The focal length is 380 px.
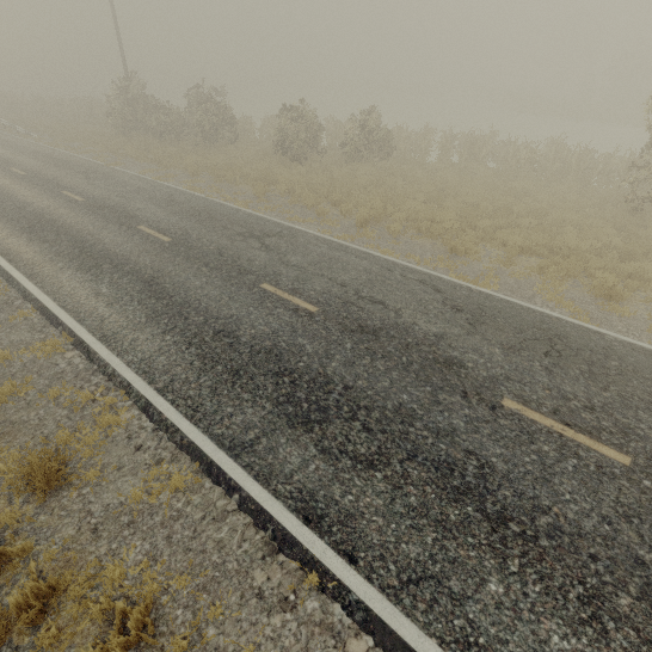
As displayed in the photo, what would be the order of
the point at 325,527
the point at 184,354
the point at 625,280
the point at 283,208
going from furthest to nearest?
the point at 283,208, the point at 625,280, the point at 184,354, the point at 325,527

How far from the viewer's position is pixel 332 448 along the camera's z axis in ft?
17.6

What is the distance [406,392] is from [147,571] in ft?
13.9

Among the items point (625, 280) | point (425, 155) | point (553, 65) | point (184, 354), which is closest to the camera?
point (184, 354)

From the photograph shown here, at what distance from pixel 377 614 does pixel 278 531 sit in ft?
4.58

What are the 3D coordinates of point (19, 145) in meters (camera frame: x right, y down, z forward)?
(-18.38, -10.81, 23.75)

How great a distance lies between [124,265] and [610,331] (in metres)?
11.7

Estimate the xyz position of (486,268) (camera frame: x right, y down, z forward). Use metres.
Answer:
(4.46, -1.59, 10.63)

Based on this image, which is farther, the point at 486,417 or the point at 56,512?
the point at 486,417

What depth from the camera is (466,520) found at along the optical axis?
4.47 meters

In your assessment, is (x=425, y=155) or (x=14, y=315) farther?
(x=425, y=155)

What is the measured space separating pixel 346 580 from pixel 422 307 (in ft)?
19.1

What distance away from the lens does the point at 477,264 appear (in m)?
11.0

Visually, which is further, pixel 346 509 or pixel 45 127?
pixel 45 127

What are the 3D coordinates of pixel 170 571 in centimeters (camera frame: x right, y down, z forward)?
(-176, 277, 421)

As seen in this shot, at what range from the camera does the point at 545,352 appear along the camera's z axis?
7.18m

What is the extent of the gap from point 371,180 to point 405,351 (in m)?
12.5

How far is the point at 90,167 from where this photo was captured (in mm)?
19205

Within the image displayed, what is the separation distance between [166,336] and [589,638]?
24.7 feet

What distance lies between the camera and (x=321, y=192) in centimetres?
1631

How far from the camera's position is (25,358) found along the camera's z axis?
24.0ft
